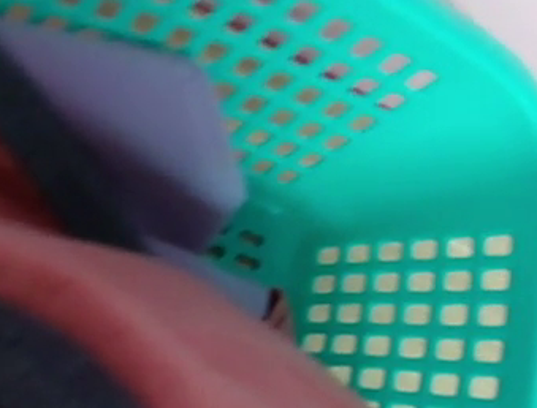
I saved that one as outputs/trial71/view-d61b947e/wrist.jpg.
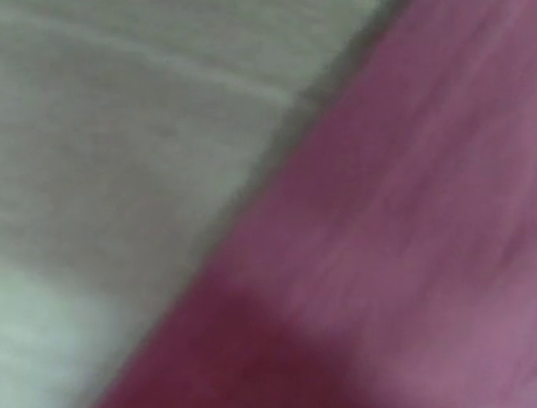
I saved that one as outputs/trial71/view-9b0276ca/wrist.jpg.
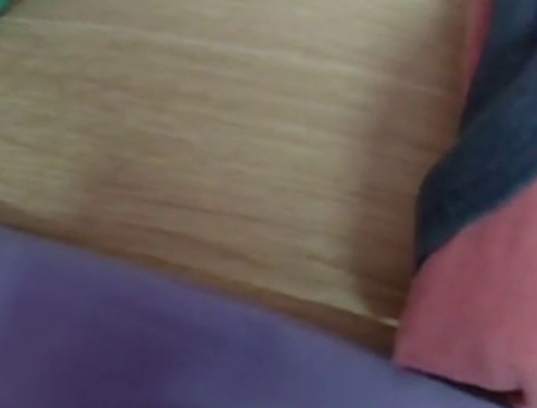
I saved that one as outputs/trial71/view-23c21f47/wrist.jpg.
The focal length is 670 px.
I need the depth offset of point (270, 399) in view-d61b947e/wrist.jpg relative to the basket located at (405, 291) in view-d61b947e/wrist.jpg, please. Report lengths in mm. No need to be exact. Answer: -112
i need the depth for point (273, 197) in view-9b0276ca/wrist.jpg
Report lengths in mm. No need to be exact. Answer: 137
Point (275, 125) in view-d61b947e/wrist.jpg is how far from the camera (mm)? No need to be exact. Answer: 210
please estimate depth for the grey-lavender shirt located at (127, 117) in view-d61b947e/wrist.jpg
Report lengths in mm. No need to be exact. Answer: 170
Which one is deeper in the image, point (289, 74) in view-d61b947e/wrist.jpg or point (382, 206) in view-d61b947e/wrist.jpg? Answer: point (382, 206) in view-d61b947e/wrist.jpg
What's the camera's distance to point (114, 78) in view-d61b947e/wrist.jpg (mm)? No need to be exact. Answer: 168
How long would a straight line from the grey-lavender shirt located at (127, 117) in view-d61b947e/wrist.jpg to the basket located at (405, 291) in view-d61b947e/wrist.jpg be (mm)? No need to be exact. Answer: 104
